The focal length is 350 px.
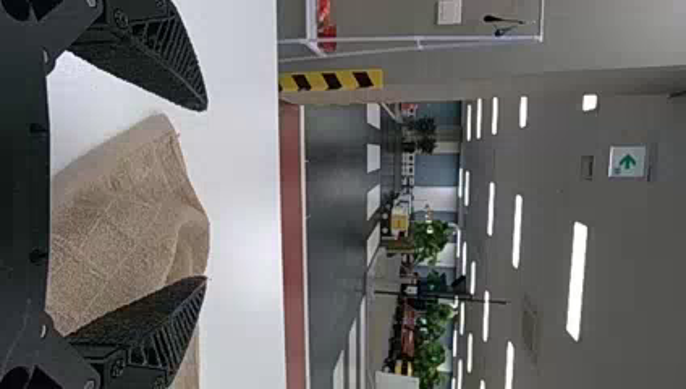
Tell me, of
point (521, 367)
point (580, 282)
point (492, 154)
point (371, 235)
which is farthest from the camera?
point (492, 154)

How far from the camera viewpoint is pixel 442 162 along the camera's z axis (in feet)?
30.446

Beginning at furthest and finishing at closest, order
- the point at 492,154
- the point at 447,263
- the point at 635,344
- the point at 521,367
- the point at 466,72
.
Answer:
the point at 447,263
the point at 492,154
the point at 521,367
the point at 635,344
the point at 466,72

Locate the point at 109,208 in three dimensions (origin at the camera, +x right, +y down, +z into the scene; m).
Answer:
(-0.178, 0.012, 0.265)

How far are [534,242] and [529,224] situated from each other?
13.91 inches

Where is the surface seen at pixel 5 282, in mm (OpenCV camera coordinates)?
(-88, 23, 91)

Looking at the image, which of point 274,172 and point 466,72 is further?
point 466,72

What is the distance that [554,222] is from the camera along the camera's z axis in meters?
4.470

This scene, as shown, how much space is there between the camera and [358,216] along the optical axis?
580.7 cm

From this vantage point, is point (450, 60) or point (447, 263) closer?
point (450, 60)

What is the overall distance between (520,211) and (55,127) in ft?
21.300

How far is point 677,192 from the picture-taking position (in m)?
2.351

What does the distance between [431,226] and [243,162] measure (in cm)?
909.6

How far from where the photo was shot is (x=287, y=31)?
207.7 cm

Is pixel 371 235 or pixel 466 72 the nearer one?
pixel 466 72

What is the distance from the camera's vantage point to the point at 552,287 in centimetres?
445.3

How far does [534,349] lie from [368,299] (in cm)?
281.0

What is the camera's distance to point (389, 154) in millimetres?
9321

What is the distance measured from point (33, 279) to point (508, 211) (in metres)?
7.432

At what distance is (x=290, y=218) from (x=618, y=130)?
2.955 metres

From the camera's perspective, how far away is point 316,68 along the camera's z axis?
2.101 metres

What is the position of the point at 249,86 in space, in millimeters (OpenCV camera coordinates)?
(-129, -147, 485)

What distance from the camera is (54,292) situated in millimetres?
228
